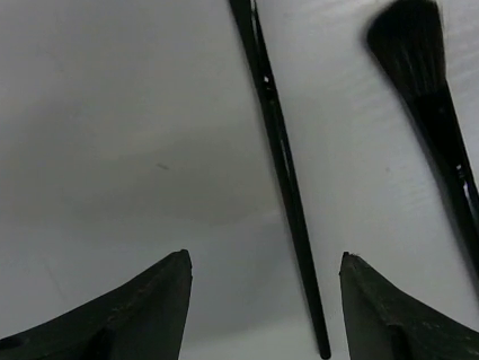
Want the fluffy brush located at (x=438, y=138) closer to the image centre? Push it from which side, left or right?
right
Does the right side of the frame lie nearer to the fluffy brush located at (x=438, y=138) than the left side does?
yes
